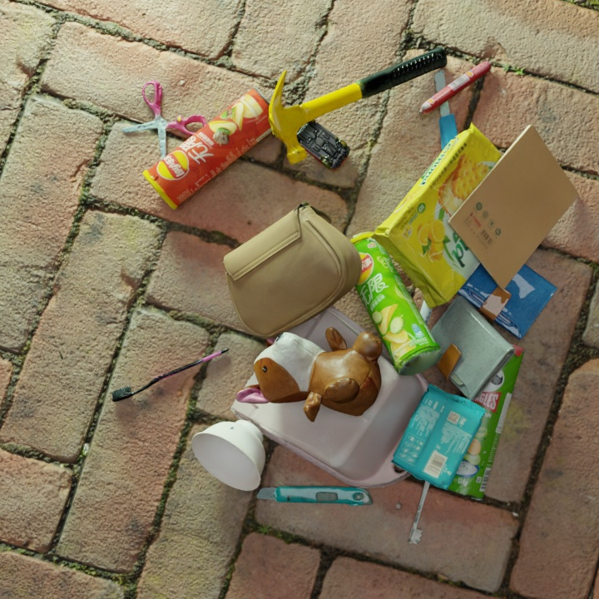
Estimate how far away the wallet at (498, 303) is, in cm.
117.8
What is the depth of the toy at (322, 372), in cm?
106.5
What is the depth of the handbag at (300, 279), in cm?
111.7
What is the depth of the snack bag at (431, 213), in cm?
113.8
